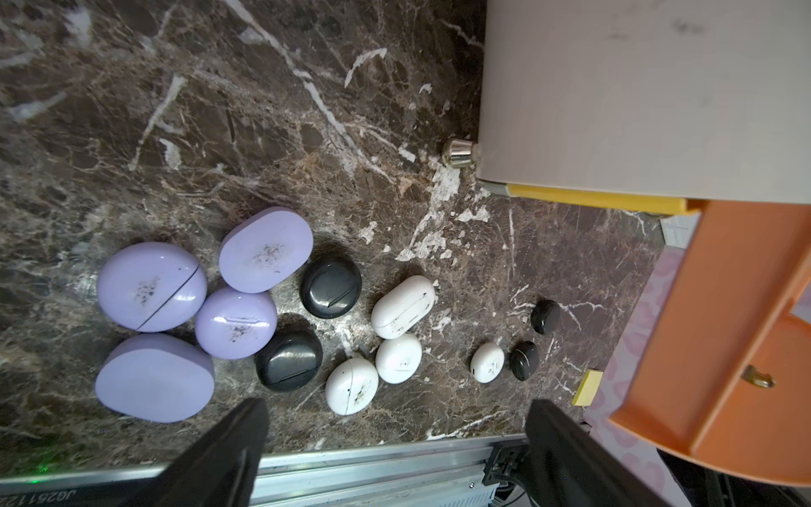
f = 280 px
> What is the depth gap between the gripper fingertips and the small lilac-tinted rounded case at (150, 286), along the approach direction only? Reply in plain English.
Only counting the approach direction, the small lilac-tinted rounded case at (150, 286) is forward of the fingertip plane by 70 millimetres.
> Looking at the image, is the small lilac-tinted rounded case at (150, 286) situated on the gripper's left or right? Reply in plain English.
Relative to the gripper, the small lilac-tinted rounded case at (150, 286) is on the left.
